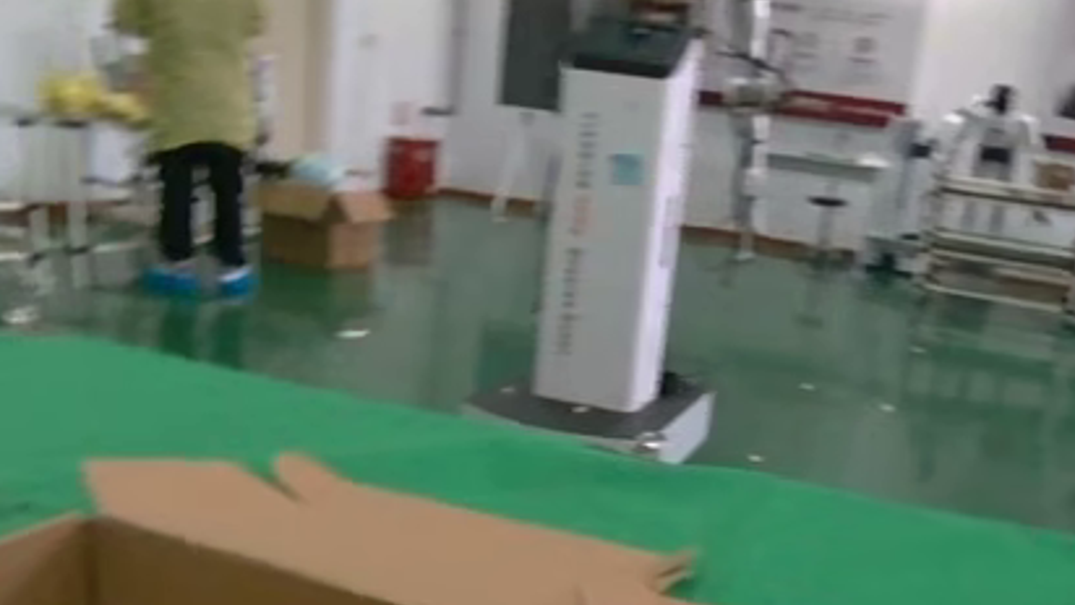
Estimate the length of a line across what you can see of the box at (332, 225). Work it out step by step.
Physical size ≈ 61.3 cm
Edges: (262, 225), (382, 225)
Size in pixels = 382 - 262 = 120 px
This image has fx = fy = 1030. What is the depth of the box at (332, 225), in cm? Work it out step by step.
Depth = focal length · physical size / size in pixels = 1030 · 61.3 / 120 = 526.2 cm
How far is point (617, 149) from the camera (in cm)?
247.7
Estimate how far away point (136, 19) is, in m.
3.872
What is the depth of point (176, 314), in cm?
413.8
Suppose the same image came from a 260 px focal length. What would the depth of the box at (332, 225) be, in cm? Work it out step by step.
Depth = focal length · physical size / size in pixels = 260 · 61.3 / 120 = 132.8 cm
